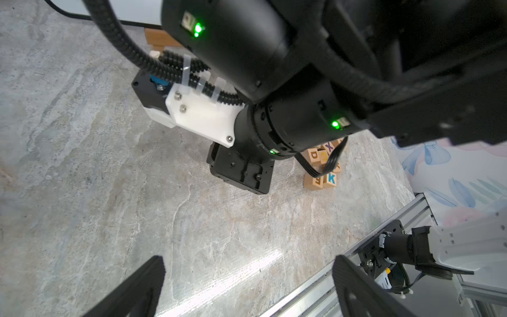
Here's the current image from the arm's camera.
distance, fingertips to the block at pixel (x=312, y=184) - 31.8 centimetres.
